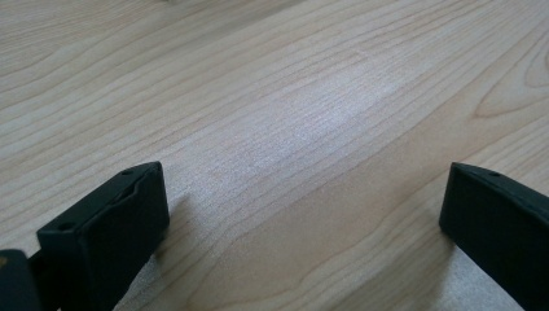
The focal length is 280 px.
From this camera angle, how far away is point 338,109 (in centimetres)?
11.7

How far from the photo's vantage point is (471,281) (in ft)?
0.289

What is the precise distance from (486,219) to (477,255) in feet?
0.035

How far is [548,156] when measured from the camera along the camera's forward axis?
0.107 meters

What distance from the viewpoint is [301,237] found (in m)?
0.094

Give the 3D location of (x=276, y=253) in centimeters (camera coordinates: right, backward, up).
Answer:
(0.1, -9.2, -3.2)

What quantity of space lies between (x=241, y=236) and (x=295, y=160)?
3.4 cm

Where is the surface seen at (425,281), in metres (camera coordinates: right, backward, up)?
(0.048, -0.088, -0.040)

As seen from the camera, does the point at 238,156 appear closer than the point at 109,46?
Yes

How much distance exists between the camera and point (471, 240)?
7.4 centimetres

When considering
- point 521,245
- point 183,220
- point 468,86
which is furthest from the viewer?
point 468,86

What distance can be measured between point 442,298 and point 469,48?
4.43 inches

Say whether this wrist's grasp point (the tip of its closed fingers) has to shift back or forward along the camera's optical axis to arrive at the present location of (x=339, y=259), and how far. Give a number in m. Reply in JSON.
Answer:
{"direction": "back", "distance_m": 0.022}

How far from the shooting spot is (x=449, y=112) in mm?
116

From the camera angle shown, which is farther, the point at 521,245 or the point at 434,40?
the point at 434,40

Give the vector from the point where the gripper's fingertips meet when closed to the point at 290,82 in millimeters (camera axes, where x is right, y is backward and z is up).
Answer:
(-3, -9, 40)

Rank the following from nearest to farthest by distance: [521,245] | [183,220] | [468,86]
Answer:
1. [521,245]
2. [183,220]
3. [468,86]

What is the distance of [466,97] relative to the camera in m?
0.119

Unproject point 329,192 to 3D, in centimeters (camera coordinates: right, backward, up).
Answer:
(2.0, -10.1, -1.3)

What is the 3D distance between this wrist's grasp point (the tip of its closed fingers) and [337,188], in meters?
0.018

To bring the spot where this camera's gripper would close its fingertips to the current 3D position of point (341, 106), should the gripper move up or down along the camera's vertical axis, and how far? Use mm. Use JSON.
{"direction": "up", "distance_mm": 28}

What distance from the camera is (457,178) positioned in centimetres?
7.8

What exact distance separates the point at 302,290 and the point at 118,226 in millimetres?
56

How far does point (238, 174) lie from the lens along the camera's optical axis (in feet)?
0.342

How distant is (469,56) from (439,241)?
90mm

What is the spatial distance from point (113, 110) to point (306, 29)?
3.76 inches

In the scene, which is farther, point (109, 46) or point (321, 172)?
point (109, 46)
